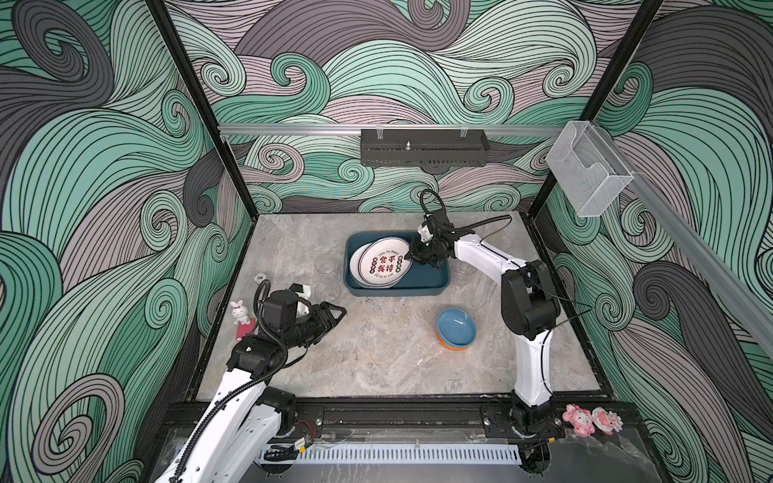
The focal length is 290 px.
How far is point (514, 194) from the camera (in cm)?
123.2
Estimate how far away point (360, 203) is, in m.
1.249
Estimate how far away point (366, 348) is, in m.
0.882
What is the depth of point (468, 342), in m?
0.809
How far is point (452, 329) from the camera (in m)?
0.844
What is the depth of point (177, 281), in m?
0.821
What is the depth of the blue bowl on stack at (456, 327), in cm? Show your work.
Endpoints: (436, 317), (475, 337)
Physical size ~ 12.0 cm
Size in pixels = sqrt((475 - 436)**2 + (337 - 317)**2) = 44 px
Distance from the camera = focal length * physical size / size in pixels = 290 * 12.0 / 44 = 79.1 cm
